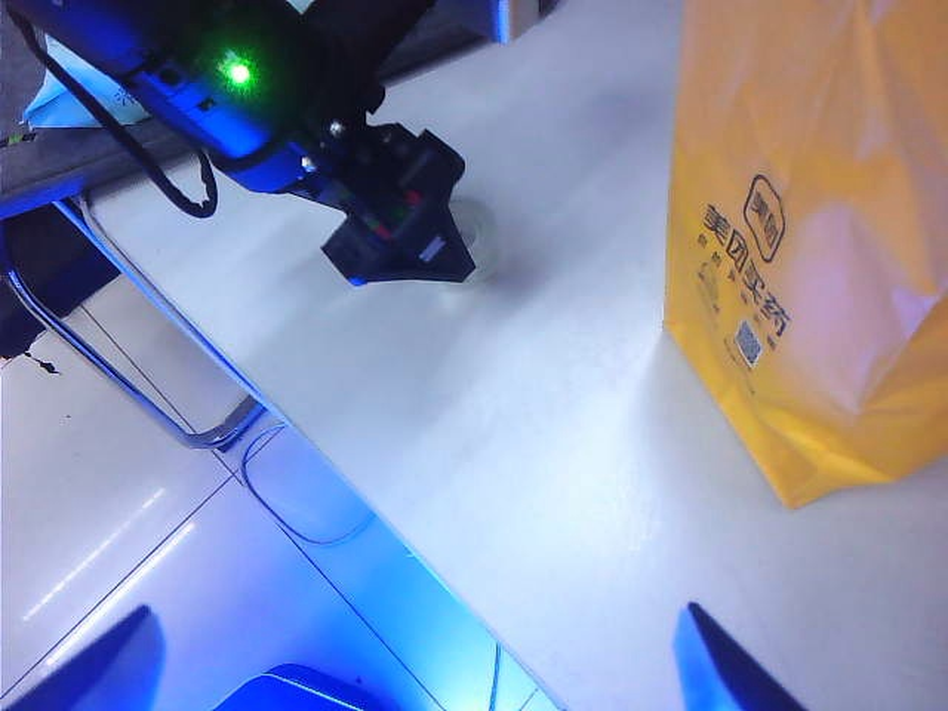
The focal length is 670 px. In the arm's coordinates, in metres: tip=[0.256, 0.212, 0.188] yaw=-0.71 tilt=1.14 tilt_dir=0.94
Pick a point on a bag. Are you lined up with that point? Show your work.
Bag: pixel (808, 224)
Where the gripper would land, going straight down: below the image
Gap right in the image ≈ 0.080 m
Gap up in the image ≈ 0.094 m
Image right, in the arm's axes = (cos(yaw), sin(yaw)) = (cos(-0.71), sin(-0.71)) = (0.758, -0.652)
Image up, in the arm's axes = (-sin(yaw), cos(yaw)) = (0.652, 0.758)
Move = gap right × image right + gap up × image up = 0.080 × (0.758, -0.652) + 0.094 × (0.652, 0.758) = (0.122, 0.019) m
Goal = tip + move = (0.256, 0.212) + (0.122, 0.019) = (0.378, 0.231) m
Length of the move = √(0.122² + 0.019²) = 0.123 m
Lined up (within 0.02 m)? 0.123 ≥ 0.02, so no
